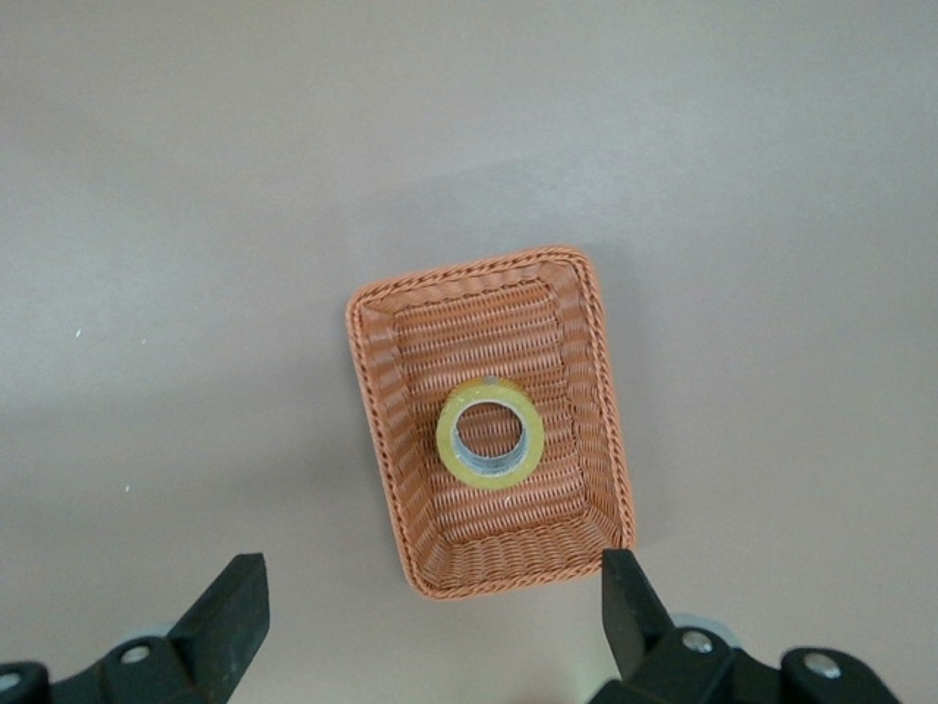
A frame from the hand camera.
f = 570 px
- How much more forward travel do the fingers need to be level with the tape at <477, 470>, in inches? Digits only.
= 16.4
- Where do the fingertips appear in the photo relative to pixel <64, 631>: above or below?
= above
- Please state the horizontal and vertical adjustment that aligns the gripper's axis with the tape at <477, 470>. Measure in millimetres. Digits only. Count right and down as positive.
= [19, 109]
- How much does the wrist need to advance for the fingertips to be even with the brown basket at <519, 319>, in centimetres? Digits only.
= 44.0
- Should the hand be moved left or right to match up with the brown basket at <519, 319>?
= right
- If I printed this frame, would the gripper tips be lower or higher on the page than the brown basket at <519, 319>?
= lower
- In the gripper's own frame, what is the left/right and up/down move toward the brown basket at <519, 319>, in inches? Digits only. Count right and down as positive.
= [2.5, -1.8]
